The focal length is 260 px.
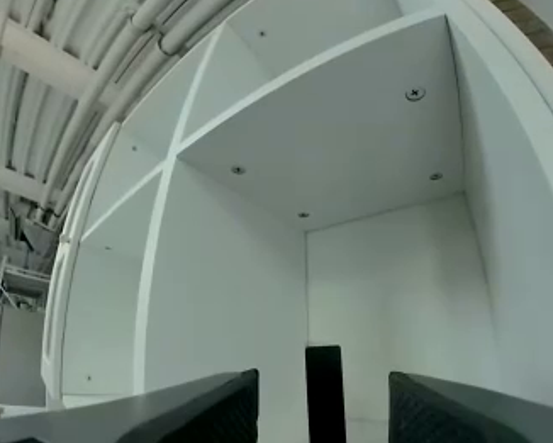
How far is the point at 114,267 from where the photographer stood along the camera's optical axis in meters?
0.553

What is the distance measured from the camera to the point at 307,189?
12.29 inches

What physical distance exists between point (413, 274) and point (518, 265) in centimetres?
19.1

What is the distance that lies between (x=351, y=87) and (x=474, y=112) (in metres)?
0.091

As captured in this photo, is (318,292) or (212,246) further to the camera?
(318,292)

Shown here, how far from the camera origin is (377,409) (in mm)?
258

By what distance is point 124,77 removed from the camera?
4.731ft

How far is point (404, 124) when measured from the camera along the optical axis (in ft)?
0.681

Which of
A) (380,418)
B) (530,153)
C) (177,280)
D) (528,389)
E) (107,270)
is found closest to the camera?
(530,153)

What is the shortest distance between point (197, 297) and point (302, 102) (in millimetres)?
195

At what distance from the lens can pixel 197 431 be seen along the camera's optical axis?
0.051 m

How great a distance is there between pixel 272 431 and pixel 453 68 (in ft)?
1.290

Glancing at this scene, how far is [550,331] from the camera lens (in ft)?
0.229

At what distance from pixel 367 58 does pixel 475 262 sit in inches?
10.25

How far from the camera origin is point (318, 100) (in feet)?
0.649

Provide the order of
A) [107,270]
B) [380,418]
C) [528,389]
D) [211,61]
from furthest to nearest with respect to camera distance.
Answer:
[107,270] > [211,61] > [380,418] > [528,389]

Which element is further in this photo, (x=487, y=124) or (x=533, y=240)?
(x=487, y=124)

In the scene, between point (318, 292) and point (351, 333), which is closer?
point (351, 333)

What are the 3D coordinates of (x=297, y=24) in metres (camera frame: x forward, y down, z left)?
(0.394, -0.339, -0.025)

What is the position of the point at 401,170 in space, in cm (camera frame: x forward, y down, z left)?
(26.6, -6.0, -13.7)

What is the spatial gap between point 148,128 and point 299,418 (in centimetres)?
71.4

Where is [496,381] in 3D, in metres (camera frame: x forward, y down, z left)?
(0.188, 0.175, -0.241)

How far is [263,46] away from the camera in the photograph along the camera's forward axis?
0.435 metres
